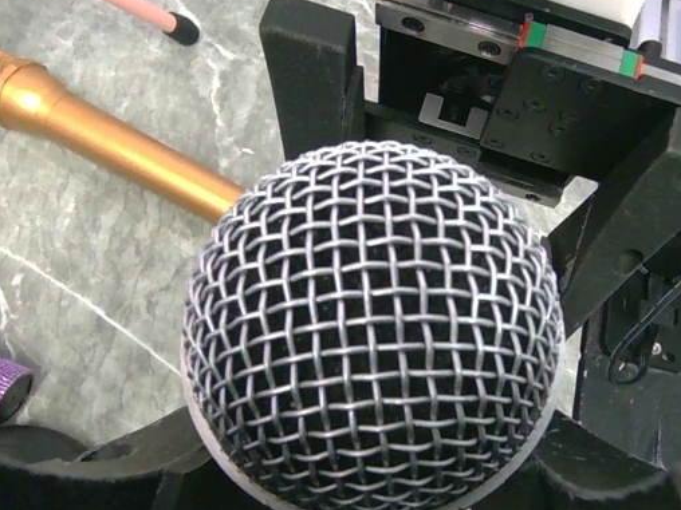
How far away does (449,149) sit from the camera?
0.186m

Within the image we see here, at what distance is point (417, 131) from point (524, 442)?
0.394ft

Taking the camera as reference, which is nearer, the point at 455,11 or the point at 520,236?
the point at 520,236

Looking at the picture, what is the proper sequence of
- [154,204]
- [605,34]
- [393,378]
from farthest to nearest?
1. [154,204]
2. [605,34]
3. [393,378]

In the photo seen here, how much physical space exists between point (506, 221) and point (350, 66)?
3.01 inches

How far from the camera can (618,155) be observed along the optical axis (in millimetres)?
152

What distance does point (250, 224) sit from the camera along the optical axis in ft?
0.284

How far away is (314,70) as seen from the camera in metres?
0.141

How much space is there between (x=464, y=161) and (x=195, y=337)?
0.421 feet

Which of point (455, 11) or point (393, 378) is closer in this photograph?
point (393, 378)

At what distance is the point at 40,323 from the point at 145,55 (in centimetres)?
21.9

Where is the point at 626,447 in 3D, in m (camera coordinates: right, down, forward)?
(0.204, 0.138, 0.384)

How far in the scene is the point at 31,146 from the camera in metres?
0.439

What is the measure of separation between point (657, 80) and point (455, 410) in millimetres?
102

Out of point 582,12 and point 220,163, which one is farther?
point 220,163

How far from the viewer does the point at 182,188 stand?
40.5 centimetres

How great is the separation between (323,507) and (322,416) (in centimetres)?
1.4

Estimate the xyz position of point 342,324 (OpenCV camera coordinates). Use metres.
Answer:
(0.001, 0.009, 0.076)

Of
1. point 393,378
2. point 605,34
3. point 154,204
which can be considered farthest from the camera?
point 154,204

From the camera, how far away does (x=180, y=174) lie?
0.405 metres

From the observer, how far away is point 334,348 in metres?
0.076

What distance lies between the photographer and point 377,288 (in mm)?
77

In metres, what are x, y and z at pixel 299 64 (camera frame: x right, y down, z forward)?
(-0.009, -0.045, 0.141)
